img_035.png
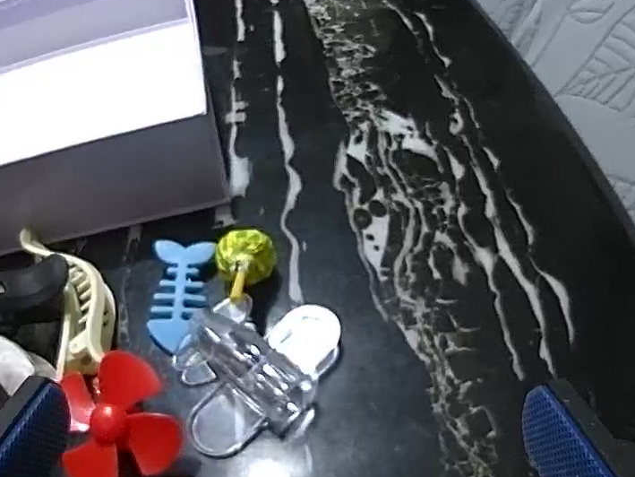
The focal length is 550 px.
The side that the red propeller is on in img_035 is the left.
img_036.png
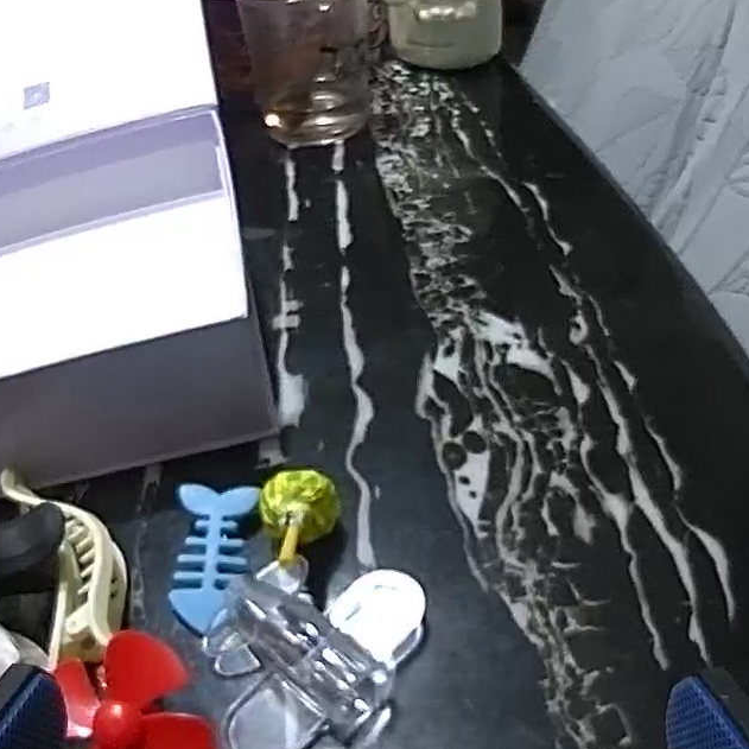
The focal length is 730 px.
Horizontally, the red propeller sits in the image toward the left.
